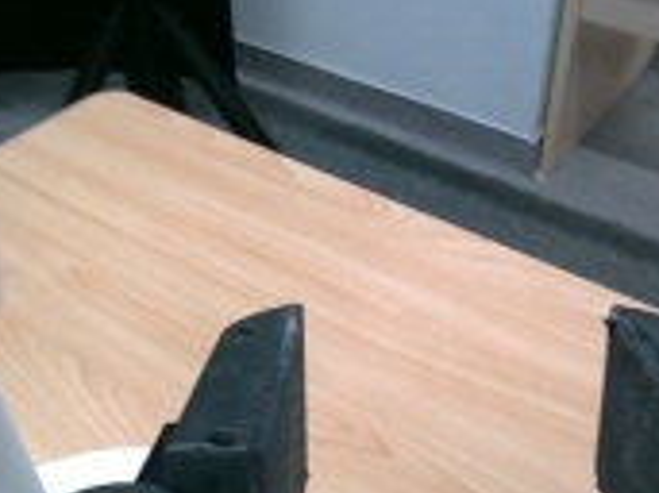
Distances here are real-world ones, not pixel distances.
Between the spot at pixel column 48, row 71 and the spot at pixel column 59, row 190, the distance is 1.37 metres.
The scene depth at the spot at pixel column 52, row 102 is 1.87 metres.
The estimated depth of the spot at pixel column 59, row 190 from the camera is 0.62 metres.
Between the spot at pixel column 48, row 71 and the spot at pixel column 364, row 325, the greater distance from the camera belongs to the spot at pixel column 48, row 71.
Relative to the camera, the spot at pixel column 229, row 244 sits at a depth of 0.57 metres.
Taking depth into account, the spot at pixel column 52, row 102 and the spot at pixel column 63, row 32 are 0.15 metres apart.
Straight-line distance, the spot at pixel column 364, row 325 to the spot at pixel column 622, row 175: 1.31 metres.
